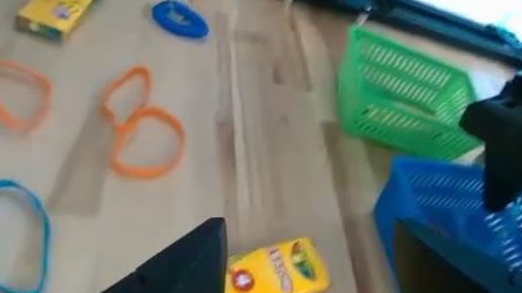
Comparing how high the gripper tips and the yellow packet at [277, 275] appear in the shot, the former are higher.
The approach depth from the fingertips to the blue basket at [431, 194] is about 235 mm.
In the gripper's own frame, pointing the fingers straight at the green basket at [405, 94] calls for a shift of 137 mm to the right and 43 mm down.
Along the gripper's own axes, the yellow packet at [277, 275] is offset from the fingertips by 12 mm to the left, 111 mm down and 132 mm forward.
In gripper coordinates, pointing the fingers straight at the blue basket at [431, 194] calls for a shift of 123 mm to the right and 101 mm down.
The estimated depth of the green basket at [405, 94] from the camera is 483 mm.
